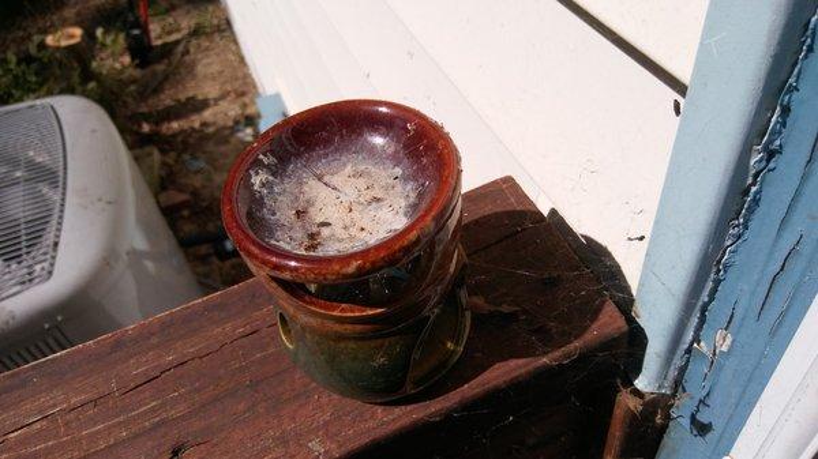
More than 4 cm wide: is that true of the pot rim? Yep.
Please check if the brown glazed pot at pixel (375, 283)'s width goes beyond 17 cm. Nope.
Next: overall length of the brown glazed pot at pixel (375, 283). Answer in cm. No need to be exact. Around 14 cm, longest side.
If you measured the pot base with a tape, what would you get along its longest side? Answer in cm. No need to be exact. I make the pot base about 9 cm.
